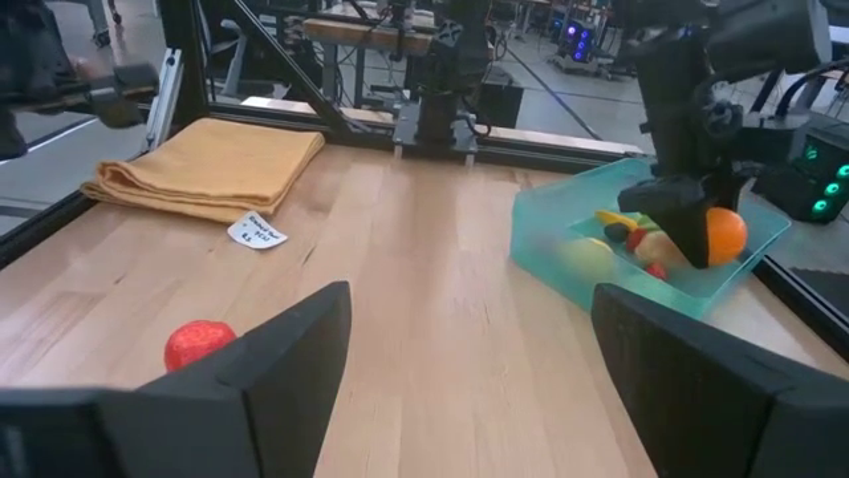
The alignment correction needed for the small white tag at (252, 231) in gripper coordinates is 17.8 centimeters to the left and 8.9 centimeters down.
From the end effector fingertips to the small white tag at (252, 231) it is 35.7 centimeters.
